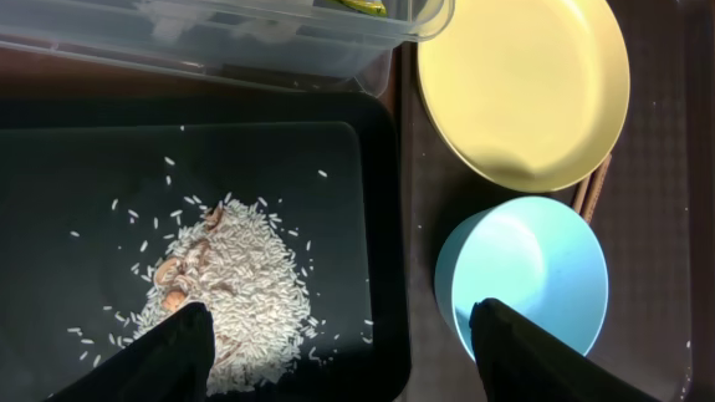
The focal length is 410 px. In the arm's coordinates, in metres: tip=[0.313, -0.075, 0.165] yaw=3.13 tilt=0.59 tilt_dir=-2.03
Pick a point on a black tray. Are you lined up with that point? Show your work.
Black tray: at (41, 159)
Going straight down, the gripper lands at: (261, 250)
Error right in the picture ≈ -0.126 m
Error up in the picture ≈ 0.053 m
Picture right, in the arm's axes = (cos(yaw), sin(yaw)) = (cos(3.13), sin(3.13)) = (-1.000, 0.012)
Picture up, in the arm's axes = (-sin(yaw), cos(yaw)) = (-0.012, -1.000)
Move = error right * picture right + error up * picture up = -0.126 * (-1.000, 0.012) + 0.053 * (-0.012, -1.000) = (0.125, -0.055) m
New position = tip + move = (0.313, -0.075) + (0.125, -0.055) = (0.438, -0.130) m
Distance to move = sqrt(0.125^2 + (-0.055)^2) = 0.137 m
Lined up (within 0.02 m)? 0.137 >= 0.02, so no
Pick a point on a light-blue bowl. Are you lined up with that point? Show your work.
Light-blue bowl: at (522, 257)
Going straight down, the gripper lands at: (261, 250)
Error right in the picture ≈ 0.186 m
Error up in the picture ≈ -0.008 m
Picture right, in the arm's axes = (cos(yaw), sin(yaw)) = (cos(3.13), sin(3.13)) = (-1.000, 0.012)
Picture up, in the arm's axes = (-sin(yaw), cos(yaw)) = (-0.012, -1.000)
Move = error right * picture right + error up * picture up = 0.186 * (-1.000, 0.012) + (-0.008) * (-0.012, -1.000) = (-0.186, 0.010) m
New position = tip + move = (0.313, -0.075) + (-0.186, 0.010) = (0.127, -0.065) m
Distance to move = sqrt((-0.186)^2 + 0.010^2) = 0.186 m
Lined up (within 0.02 m)? 0.186 >= 0.02, so no
